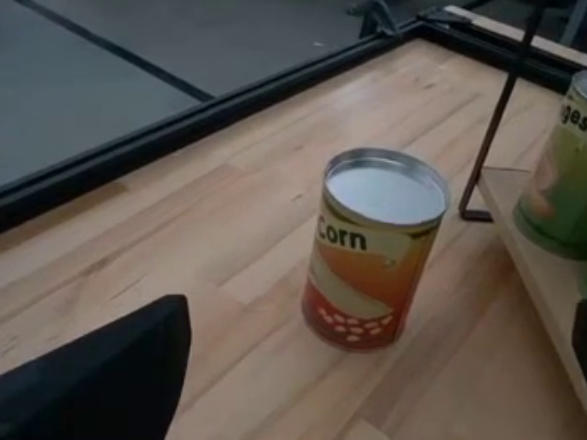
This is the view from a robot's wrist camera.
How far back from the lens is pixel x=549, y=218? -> About 32.7 centimetres
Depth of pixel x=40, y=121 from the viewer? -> About 209.2 centimetres
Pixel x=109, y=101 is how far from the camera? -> About 225.6 centimetres
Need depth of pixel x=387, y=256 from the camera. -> About 27.0 centimetres
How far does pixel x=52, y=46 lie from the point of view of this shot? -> About 258.5 centimetres
